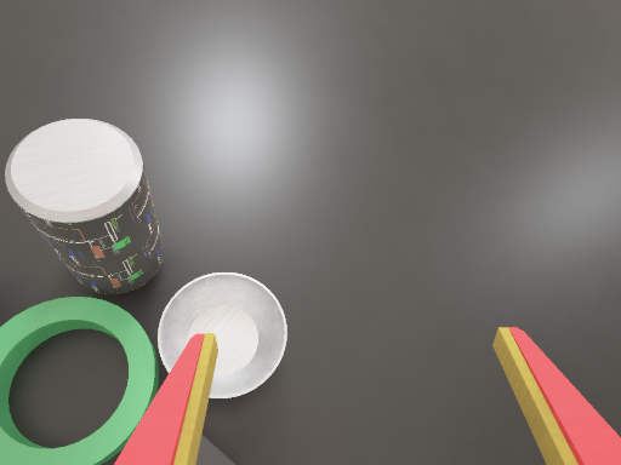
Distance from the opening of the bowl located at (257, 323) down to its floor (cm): 2.3
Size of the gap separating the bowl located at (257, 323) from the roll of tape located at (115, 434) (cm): 0.6
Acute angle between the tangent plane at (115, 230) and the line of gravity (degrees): 0
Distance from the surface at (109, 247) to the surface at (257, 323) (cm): 12.0
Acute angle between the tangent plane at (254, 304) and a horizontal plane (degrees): 46
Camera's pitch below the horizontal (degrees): 61
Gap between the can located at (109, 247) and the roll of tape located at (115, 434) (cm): 0.9
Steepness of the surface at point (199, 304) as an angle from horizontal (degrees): 44
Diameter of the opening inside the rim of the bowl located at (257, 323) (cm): 8.3
